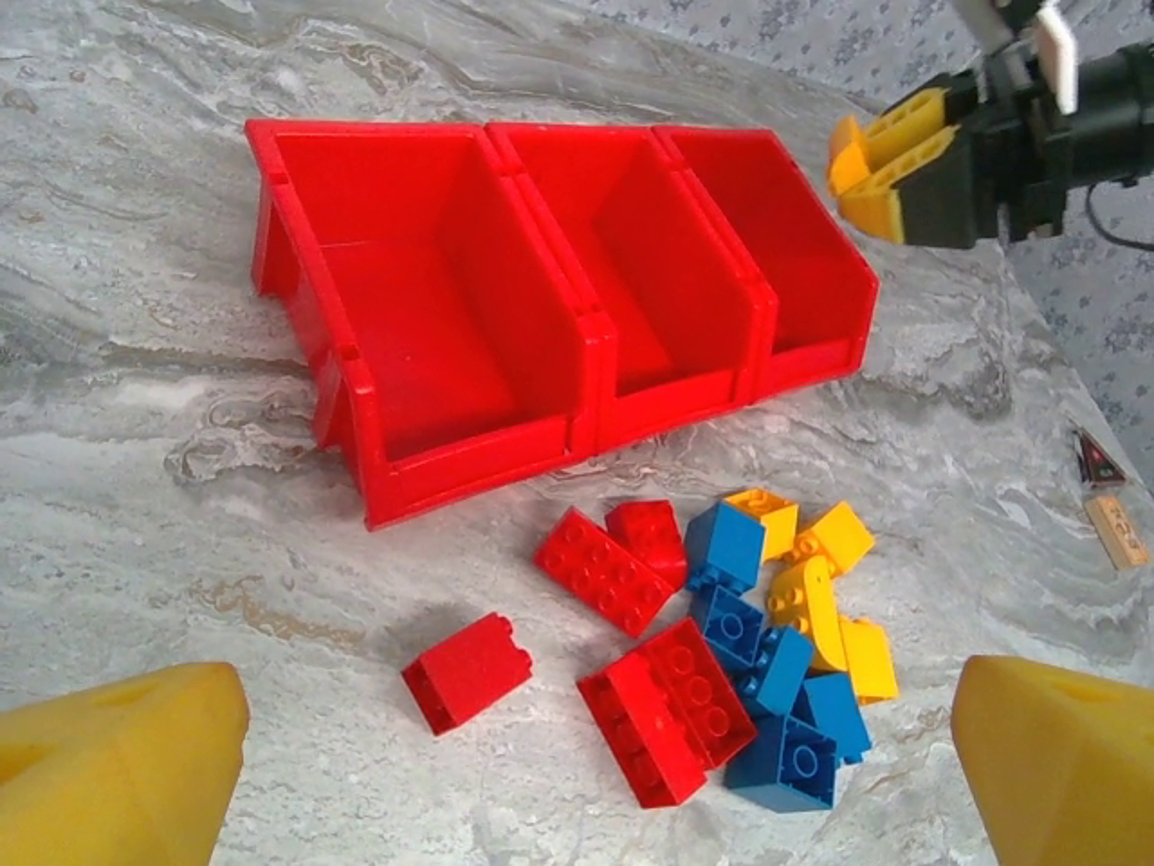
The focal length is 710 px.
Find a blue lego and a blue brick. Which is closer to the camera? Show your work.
Blue lego: at (787, 767), depth ≈ 32.0 cm
Blue brick: at (731, 623), depth ≈ 36.7 cm
Comparison: 32.0 < 36.7
Closer to the camera: blue lego
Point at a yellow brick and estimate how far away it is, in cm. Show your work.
Pixel: (799, 603)
Opposite edges: (771, 624), (835, 612)
Size in the image = sqrt((835 - 771)^2 + (624 - 612)^2) = 65 px
True size ≈ 3.5 cm
Depth = focal length * true size / size in the image = 710 * 3.5 / 65 = 38.2 cm
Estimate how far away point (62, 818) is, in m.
0.06
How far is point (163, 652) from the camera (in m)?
0.27
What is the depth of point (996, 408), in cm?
61.8
